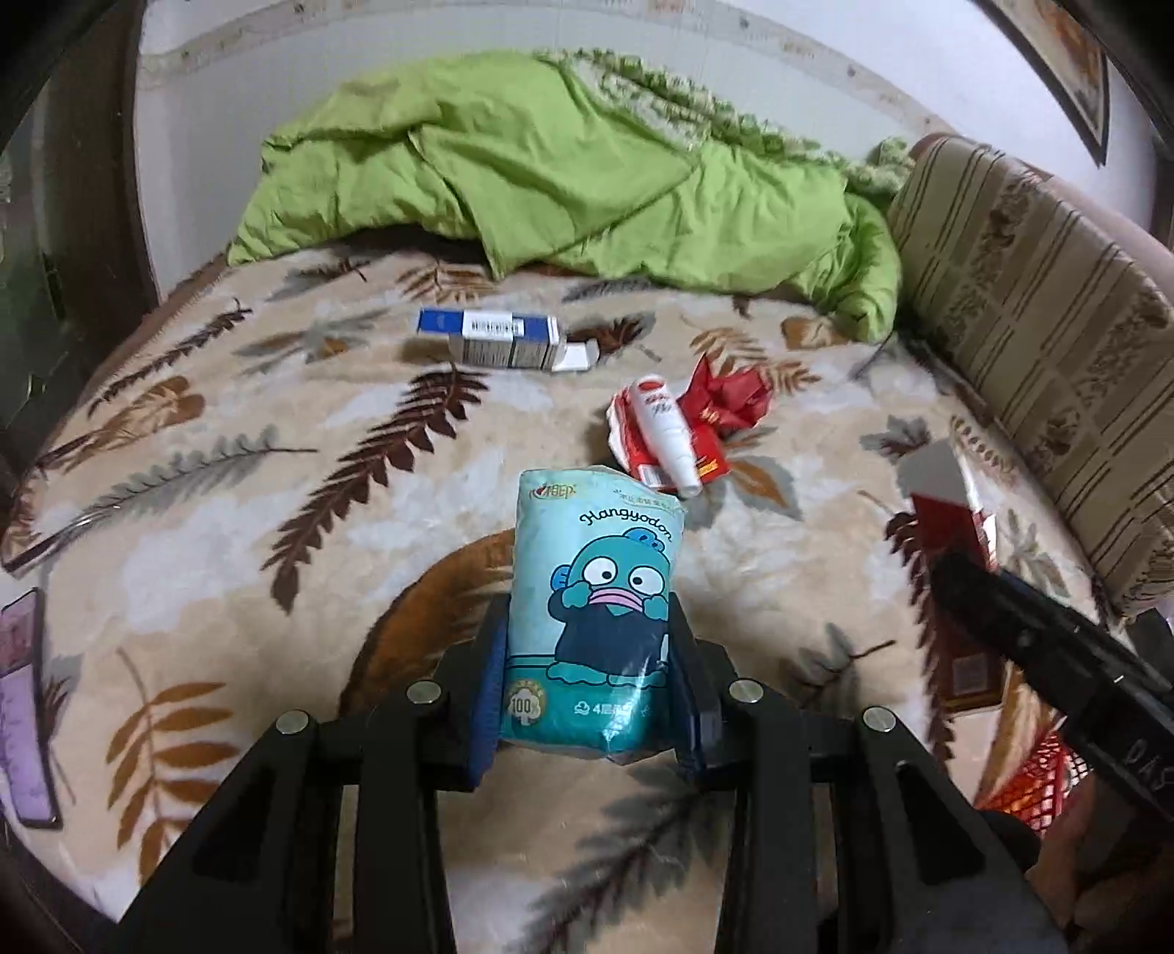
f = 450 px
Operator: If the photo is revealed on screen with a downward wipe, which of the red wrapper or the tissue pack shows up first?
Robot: the red wrapper
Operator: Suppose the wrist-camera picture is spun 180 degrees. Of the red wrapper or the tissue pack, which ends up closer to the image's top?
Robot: the tissue pack
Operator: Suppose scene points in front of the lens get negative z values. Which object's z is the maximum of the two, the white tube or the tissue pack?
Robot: the tissue pack
